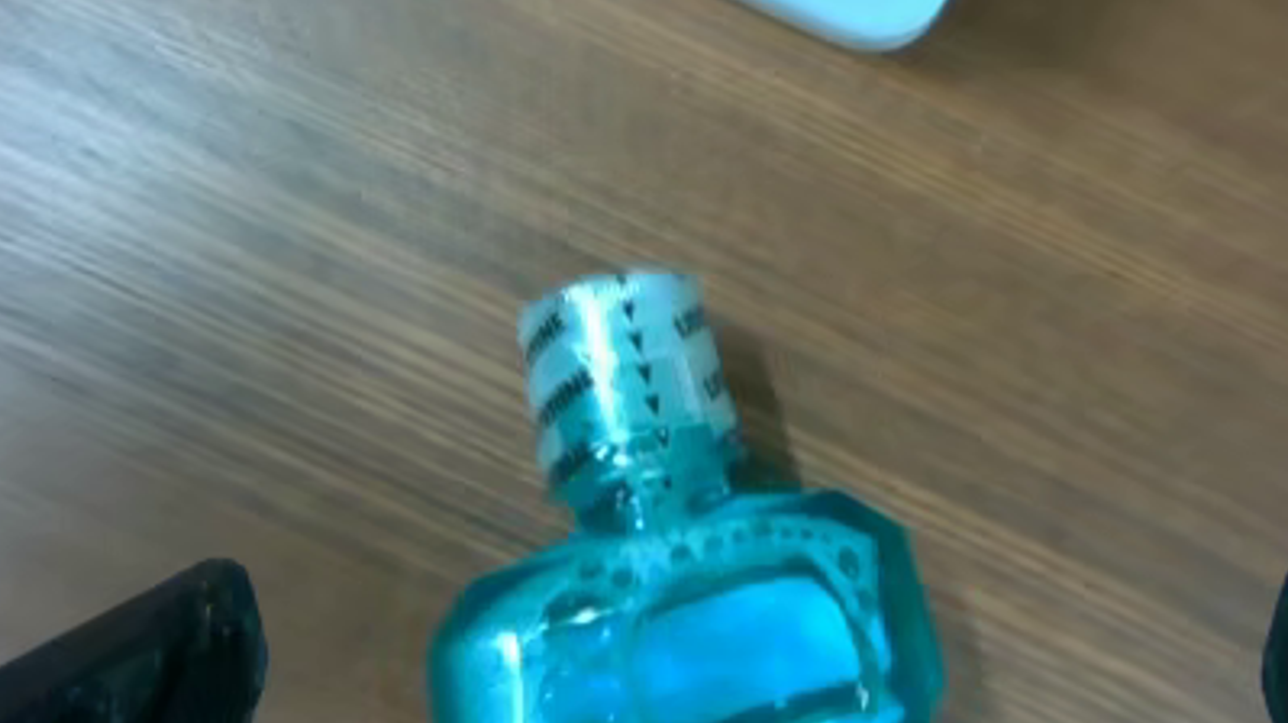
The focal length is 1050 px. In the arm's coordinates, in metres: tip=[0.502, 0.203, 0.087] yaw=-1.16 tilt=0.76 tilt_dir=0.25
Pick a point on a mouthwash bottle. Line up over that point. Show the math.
Mouthwash bottle: at (685, 669)
Where the gripper would land: (702, 605)
Gap right in the picture ≈ -0.002 m
Gap up in the picture ≈ -0.009 m
Picture right, in the arm's axes = (cos(yaw), sin(yaw)) = (cos(-1.16), sin(-1.16)) = (0.399, -0.917)
Picture up, in the arm's axes = (-sin(yaw), cos(yaw)) = (0.917, 0.399)
Move = gap right × picture right + gap up × picture up = -0.002 × (0.399, -0.917) + (-0.009) × (0.917, 0.399) = (-0.009, -0.002) m
Goal = tip + move = (0.502, 0.203) + (-0.009, -0.002) = (0.493, 0.201) m
Length of the move = √((-0.009)² + (-0.002)²) = 0.009 m
Lined up before the move (within 0.02 m)? 0.009 < 0.02, so yes
